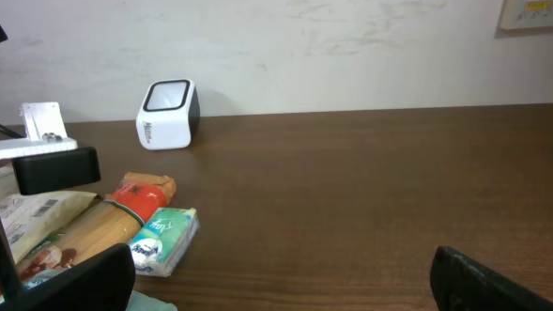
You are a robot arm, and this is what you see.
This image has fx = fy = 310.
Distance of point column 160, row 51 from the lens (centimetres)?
59.1 cm
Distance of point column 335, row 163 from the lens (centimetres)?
45.6 cm
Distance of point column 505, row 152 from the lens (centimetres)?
44.3 cm
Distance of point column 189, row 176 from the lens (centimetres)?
46.1 cm
